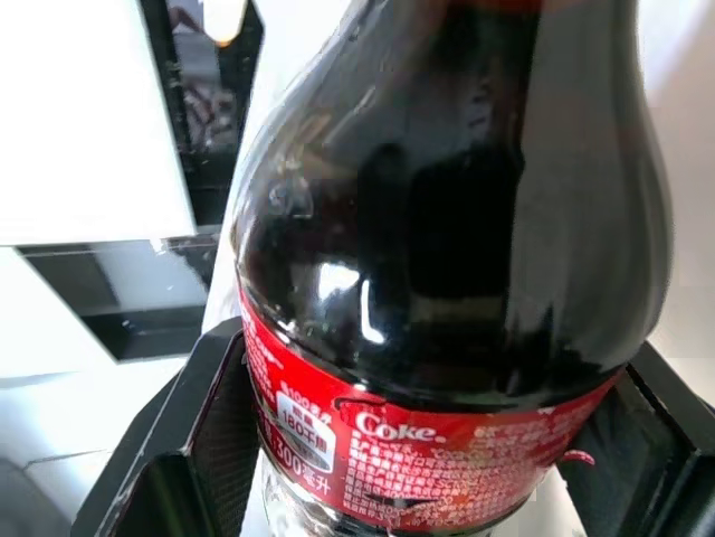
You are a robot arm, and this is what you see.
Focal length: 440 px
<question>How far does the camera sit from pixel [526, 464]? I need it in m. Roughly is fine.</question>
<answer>Pixel [526, 464] sits about 0.06 m away.</answer>
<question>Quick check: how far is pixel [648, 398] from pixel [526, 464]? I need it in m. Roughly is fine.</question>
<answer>About 0.02 m, straight-line.</answer>
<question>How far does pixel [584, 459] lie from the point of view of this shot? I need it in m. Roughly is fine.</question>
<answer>The depth is 0.07 m.</answer>
